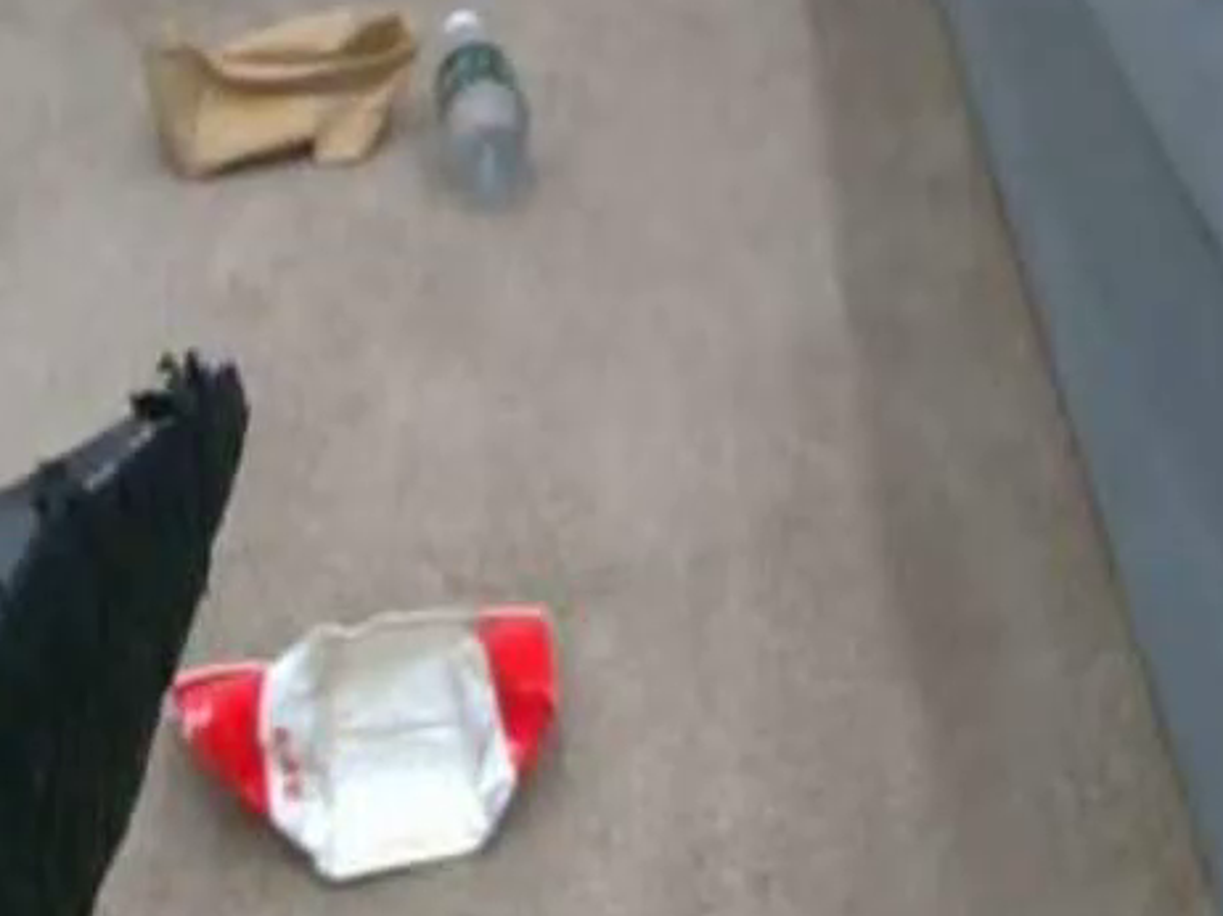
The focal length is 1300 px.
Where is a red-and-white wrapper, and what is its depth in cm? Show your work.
Position in the image: (382, 732)
Endpoints: (216, 780), (555, 706)
Size in pixels = sqrt((555 - 216)^2 + (780 - 706)^2) = 347 px
Actual size ≈ 13.8 cm
Distance = focal length * actual size / size in pixels = 1300 * 13.8 / 347 = 51.7 cm
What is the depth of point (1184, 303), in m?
0.584
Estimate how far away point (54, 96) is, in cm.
95.2
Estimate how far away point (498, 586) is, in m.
0.645
